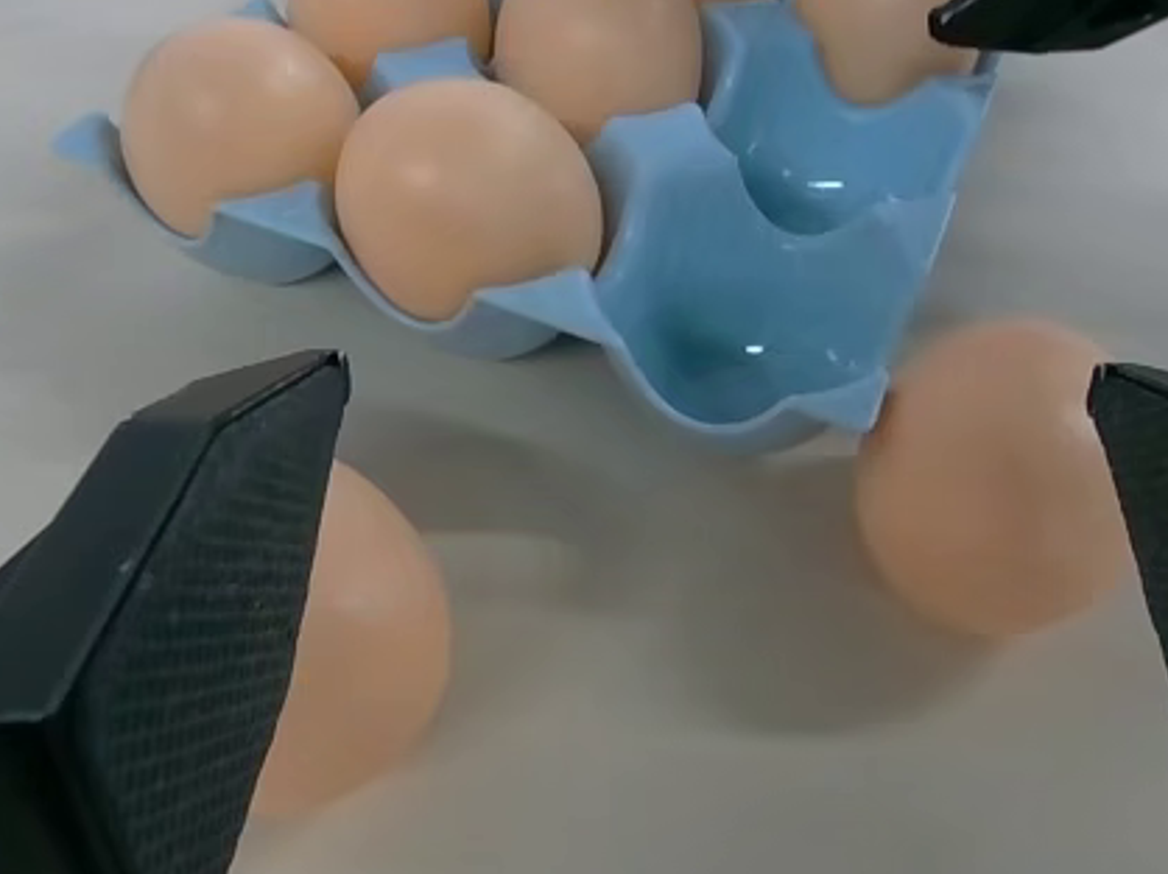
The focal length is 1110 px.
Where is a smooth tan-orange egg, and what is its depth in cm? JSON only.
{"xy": [990, 517], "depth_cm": 13.7}
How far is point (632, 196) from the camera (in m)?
0.182
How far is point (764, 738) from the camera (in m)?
0.138
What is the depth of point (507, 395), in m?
0.187
